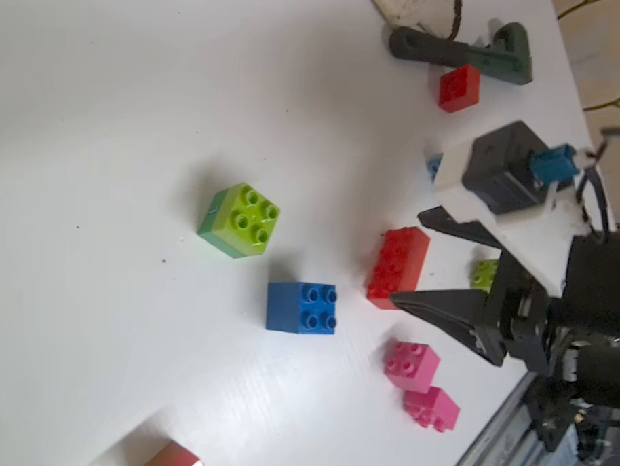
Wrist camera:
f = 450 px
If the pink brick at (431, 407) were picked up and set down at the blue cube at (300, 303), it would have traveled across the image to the left.
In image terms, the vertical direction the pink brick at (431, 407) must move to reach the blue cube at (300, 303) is up.
